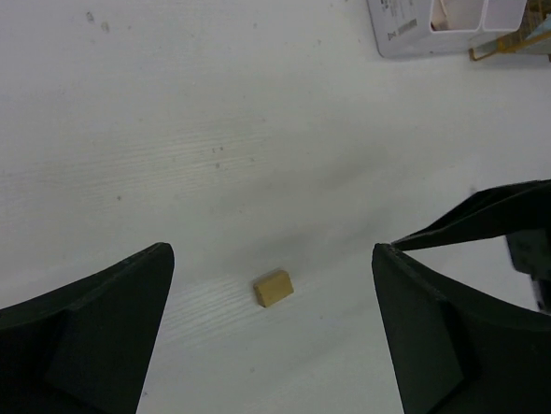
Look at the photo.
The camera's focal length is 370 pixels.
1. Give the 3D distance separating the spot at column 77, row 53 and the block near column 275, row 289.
The estimated distance from the block near column 275, row 289 to the spot at column 77, row 53 is 245 millimetres.
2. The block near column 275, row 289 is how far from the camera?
The distance from the camera to the block near column 275, row 289 is 330 millimetres.
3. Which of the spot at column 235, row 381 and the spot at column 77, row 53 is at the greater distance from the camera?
Between the spot at column 235, row 381 and the spot at column 77, row 53, the more distant from the lens is the spot at column 235, row 381.
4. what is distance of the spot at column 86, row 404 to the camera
The depth of the spot at column 86, row 404 is 87 millimetres.
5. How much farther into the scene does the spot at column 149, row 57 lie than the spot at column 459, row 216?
The front-to-back separation from the spot at column 459, row 216 back to the spot at column 149, row 57 is 56 millimetres.
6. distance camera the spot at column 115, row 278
The spot at column 115, row 278 is at a depth of 103 millimetres.
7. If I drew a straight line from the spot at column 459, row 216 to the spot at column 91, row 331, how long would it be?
In the real scene, the spot at column 459, row 216 and the spot at column 91, row 331 are separated by 229 millimetres, point to point.
